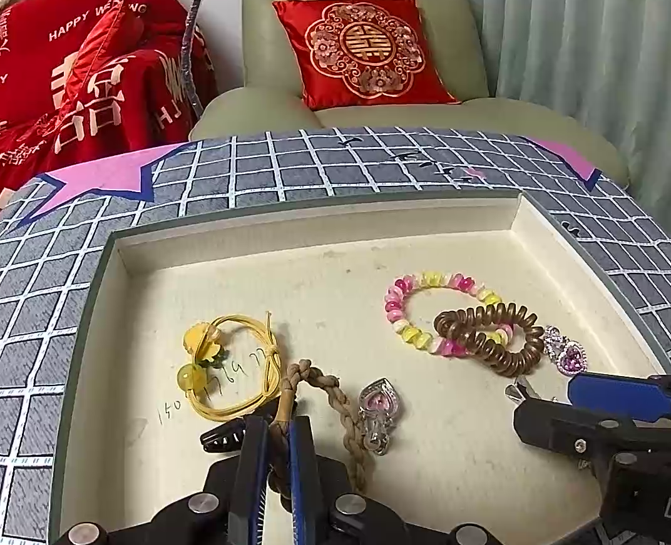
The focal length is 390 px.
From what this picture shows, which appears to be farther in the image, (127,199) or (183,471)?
(127,199)

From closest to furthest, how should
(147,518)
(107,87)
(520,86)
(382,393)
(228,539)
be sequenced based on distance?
1. (228,539)
2. (147,518)
3. (382,393)
4. (107,87)
5. (520,86)

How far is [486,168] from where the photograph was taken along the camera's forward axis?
377 mm

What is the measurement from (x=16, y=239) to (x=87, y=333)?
21.3cm

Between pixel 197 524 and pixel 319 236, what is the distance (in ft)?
0.648

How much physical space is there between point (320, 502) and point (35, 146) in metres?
1.008

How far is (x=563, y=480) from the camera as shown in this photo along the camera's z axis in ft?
0.442

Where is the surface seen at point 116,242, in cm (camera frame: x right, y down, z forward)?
(-12.8, -2.2, 20.3)

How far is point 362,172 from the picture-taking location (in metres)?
0.342

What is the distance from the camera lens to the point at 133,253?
0.211 m

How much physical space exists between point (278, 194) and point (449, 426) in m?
0.217

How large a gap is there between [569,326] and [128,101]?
2.638ft

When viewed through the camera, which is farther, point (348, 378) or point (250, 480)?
point (348, 378)

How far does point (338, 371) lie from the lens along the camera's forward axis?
174mm

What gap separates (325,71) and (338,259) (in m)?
0.797

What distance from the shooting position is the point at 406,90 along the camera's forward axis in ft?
2.950

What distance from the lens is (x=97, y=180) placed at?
0.342 meters

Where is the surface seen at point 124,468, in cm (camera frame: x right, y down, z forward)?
(-8.6, 8.0, 12.7)

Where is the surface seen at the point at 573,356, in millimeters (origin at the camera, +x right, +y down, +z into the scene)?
(130, 39, 176)

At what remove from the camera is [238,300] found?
0.208 metres

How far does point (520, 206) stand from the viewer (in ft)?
0.881

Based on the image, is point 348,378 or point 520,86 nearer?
point 348,378

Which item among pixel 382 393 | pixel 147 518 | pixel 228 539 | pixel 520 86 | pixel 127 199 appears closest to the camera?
pixel 228 539
